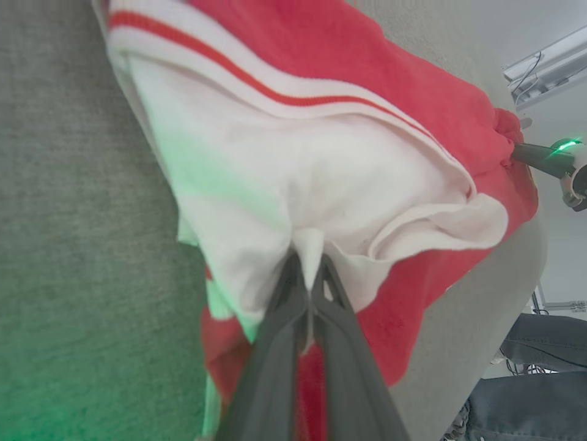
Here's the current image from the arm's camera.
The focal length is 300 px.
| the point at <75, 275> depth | 3.2 inches |
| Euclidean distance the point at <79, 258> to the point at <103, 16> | 2.9 inches |
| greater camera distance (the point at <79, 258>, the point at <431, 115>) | the point at <431, 115> |
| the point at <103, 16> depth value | 3.7 inches |
